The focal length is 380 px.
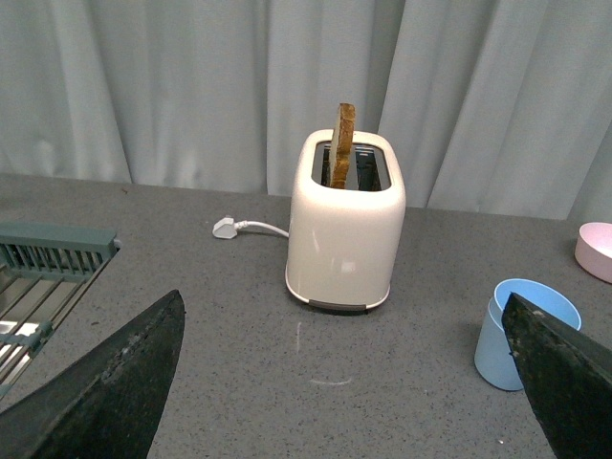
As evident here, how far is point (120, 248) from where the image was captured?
1.900ft

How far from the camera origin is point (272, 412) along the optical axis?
1.202 feet

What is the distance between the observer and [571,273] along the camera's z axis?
1.900 ft

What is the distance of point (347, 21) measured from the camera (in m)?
0.553

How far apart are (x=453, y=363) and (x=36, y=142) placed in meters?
0.803

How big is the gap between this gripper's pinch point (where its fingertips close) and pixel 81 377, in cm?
6.1

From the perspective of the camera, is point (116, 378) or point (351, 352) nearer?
point (116, 378)

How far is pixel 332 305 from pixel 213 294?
0.510ft

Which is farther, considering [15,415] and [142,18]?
[142,18]

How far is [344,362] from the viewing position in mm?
420

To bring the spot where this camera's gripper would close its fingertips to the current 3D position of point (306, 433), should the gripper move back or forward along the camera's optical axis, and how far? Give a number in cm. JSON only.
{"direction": "forward", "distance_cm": 25.0}

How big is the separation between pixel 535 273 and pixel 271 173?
46.6cm

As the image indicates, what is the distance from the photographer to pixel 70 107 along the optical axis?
2.195 feet

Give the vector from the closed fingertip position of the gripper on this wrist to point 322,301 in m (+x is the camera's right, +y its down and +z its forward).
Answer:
(0.011, 0.062, 0.361)

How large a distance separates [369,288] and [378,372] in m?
0.095

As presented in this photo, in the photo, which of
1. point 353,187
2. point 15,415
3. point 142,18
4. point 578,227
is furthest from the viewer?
point 578,227

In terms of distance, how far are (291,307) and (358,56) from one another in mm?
388

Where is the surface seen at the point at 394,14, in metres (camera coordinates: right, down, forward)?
(0.130, -0.322, 0.553)

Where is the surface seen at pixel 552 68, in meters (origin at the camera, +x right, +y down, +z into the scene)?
(0.373, -0.252, 0.572)

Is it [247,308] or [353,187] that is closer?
[353,187]

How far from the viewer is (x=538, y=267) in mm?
589

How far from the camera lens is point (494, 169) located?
0.669 m

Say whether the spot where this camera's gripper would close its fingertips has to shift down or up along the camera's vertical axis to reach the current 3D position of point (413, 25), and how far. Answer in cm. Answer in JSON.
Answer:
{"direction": "up", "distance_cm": 31.6}

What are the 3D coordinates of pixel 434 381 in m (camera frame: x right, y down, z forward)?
(0.138, 0.156, 0.407)

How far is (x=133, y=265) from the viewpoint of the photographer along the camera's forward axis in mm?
541

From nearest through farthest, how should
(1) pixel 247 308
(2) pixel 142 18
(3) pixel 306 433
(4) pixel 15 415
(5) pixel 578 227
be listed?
(4) pixel 15 415
(3) pixel 306 433
(1) pixel 247 308
(2) pixel 142 18
(5) pixel 578 227

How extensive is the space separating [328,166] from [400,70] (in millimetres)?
225
